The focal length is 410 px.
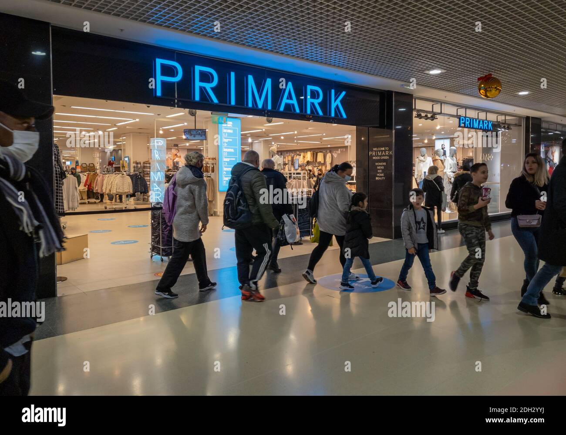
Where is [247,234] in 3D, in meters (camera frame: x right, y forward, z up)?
(-0.38, 4.38, -0.18)

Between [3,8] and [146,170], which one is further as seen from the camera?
[146,170]

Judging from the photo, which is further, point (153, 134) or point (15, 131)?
point (153, 134)

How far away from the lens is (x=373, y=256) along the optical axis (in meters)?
6.96

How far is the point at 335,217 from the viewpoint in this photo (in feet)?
16.7

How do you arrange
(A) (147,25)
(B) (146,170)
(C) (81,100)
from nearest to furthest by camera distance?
(A) (147,25) < (C) (81,100) < (B) (146,170)

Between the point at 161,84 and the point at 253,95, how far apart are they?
148 cm

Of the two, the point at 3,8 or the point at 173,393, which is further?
the point at 3,8

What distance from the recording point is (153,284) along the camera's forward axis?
5223 millimetres

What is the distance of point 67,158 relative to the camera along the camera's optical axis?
31469 millimetres

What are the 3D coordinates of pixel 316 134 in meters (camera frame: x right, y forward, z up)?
(1.62, 20.14, 4.03)

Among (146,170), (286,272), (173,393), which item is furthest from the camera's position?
(146,170)

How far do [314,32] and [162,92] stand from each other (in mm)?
2122

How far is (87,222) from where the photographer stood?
12508 mm

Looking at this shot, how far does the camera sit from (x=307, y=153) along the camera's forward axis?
21297 millimetres

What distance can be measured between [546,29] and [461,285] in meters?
3.40

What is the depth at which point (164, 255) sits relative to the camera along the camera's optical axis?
6.58 m

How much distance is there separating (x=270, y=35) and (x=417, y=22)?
1800mm

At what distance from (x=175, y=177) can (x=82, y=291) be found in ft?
5.70

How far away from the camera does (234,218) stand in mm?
4328

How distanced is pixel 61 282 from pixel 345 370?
4.14m

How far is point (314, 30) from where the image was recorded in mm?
5109

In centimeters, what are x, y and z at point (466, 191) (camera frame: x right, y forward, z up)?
(192, 433, 27)
